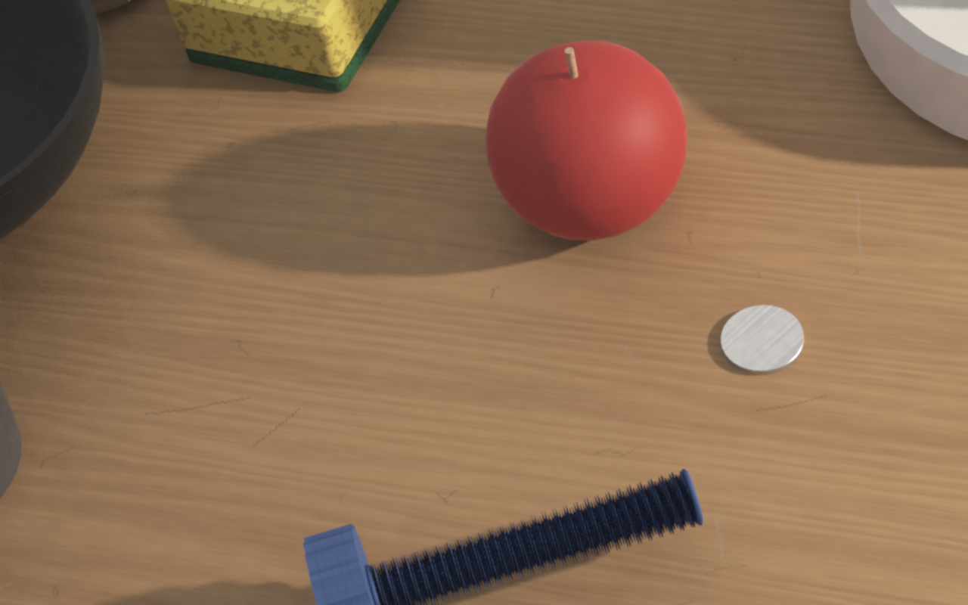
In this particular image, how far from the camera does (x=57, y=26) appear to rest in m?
0.688

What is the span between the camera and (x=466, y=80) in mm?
678

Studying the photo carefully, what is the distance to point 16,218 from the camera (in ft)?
2.084

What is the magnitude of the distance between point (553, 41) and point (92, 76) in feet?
0.495

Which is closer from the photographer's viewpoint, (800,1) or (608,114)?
(608,114)

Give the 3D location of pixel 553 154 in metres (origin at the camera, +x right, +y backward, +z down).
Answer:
(0.020, -0.588, -0.042)

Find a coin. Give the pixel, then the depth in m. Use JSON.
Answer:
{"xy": [762, 339], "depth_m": 0.591}

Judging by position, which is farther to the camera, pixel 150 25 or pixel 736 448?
pixel 150 25

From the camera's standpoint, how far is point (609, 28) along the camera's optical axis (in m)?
0.682

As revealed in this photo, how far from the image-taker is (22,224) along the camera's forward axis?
65.2 cm

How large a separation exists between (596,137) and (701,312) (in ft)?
0.201

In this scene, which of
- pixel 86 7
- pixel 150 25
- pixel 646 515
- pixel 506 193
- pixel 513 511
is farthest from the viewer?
pixel 150 25

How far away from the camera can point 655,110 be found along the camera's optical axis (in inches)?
23.37

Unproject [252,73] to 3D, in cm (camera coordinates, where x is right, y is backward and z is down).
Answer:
(-7.7, -69.5, -7.7)

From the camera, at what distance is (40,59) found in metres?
0.696

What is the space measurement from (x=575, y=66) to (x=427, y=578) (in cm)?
15.4

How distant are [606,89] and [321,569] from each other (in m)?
0.163

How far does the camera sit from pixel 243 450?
1.969ft
